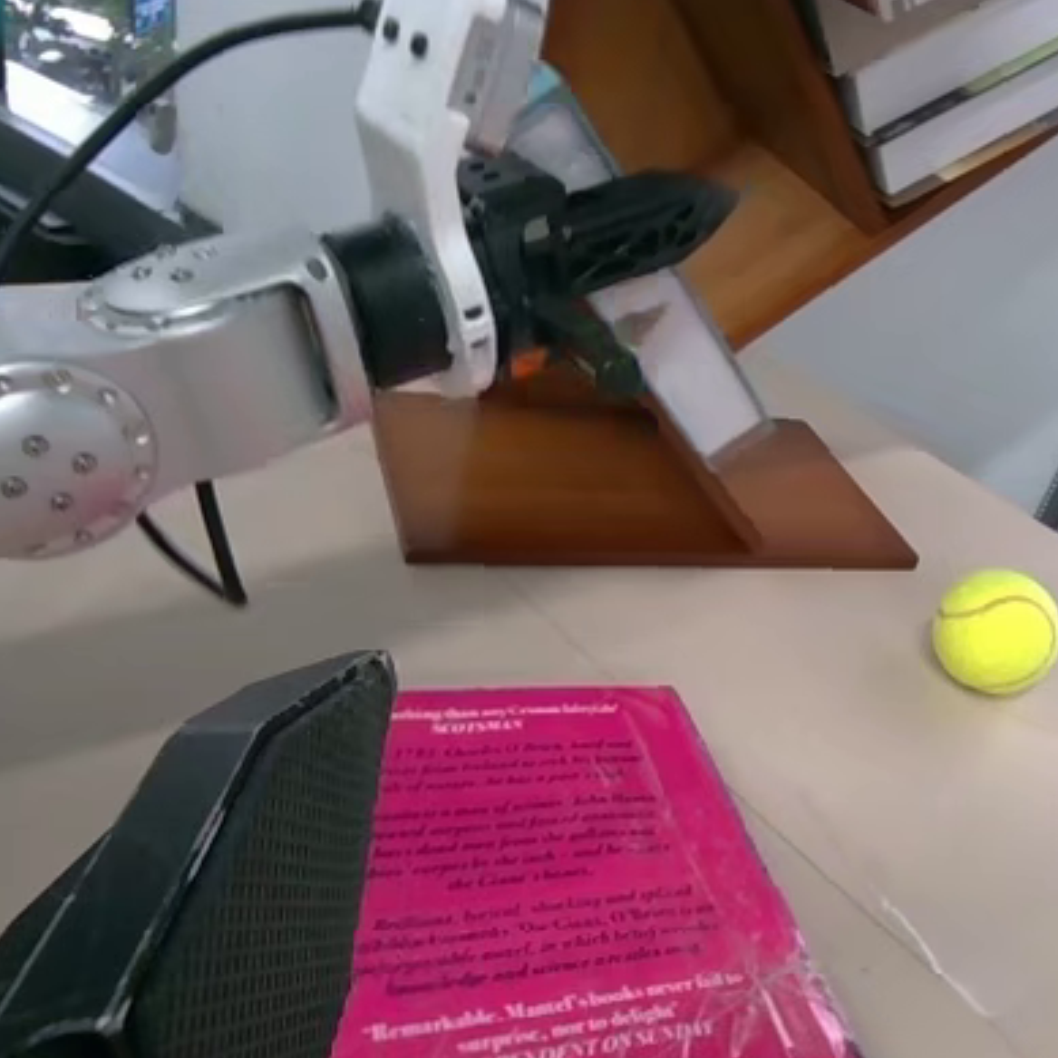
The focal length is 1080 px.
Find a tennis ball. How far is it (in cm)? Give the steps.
Location: (999, 624)
Edges: (998, 569), (998, 694)
Apparent size = 694 - 569 = 125 px
True size ~ 5.9 cm
Depth = focal length * true size / apparent size = 1080 * 5.9 / 125 = 51.0 cm
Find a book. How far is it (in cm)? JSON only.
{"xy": [594, 1037], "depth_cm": 29.4}
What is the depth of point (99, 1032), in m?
0.057
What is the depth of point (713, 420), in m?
0.403
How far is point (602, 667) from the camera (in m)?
0.466
